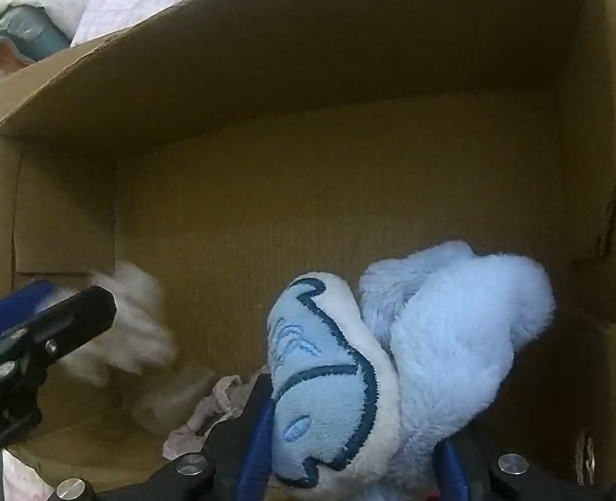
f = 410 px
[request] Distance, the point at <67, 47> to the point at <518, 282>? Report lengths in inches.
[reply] 24.5 inches
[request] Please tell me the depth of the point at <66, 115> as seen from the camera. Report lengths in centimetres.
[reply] 18.1 centimetres
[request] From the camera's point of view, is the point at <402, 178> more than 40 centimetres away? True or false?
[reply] False
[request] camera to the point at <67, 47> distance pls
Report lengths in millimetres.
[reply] 464 millimetres
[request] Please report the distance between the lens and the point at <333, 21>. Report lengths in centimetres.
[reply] 12.2 centimetres
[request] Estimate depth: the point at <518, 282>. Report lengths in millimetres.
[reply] 95 millimetres
